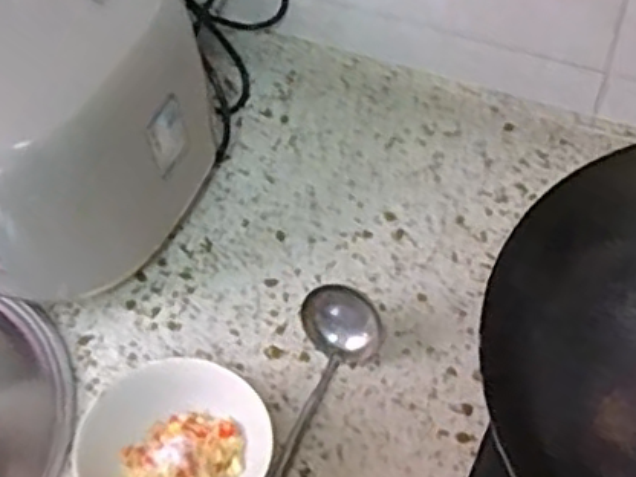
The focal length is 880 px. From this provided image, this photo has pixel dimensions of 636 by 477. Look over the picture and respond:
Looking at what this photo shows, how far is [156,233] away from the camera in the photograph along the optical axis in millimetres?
749

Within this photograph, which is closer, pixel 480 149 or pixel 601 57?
pixel 601 57

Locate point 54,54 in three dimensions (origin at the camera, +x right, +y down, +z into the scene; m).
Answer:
(-0.196, -0.137, 0.659)

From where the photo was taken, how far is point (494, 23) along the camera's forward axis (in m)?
0.781

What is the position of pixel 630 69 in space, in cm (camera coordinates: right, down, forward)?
(26.1, -14.1, 73.3)

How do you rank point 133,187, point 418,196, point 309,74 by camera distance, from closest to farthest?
point 133,187 → point 418,196 → point 309,74

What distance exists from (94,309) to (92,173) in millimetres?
132

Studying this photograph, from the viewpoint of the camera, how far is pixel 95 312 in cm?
74.7

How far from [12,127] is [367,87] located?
0.366m

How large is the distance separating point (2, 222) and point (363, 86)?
1.215ft

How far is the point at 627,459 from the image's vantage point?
21.63 inches

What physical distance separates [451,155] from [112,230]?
12.66 inches

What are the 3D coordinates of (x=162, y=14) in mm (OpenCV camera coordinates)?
(-119, -173, 682)

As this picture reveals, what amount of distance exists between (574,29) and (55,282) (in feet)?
1.577

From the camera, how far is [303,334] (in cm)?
73.0

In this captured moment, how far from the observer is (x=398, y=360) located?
0.710m

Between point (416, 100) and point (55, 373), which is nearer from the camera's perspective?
point (55, 373)

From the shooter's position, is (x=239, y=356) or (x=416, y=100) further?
(x=416, y=100)

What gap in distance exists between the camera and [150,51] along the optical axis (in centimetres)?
67.6

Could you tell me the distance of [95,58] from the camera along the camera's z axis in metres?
0.654

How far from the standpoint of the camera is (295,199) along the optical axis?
2.686ft

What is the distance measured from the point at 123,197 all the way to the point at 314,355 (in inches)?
7.81

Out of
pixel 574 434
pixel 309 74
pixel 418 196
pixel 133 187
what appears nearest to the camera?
pixel 574 434
